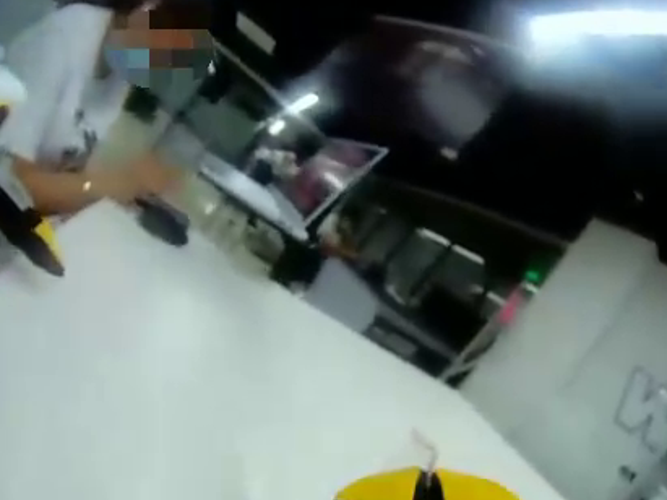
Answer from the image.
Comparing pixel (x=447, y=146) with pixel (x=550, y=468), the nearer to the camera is pixel (x=447, y=146).
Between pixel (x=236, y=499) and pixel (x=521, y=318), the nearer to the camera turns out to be pixel (x=236, y=499).
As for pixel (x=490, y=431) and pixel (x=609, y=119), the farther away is pixel (x=609, y=119).
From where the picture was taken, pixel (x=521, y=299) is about two hundred fifty-two centimetres away.
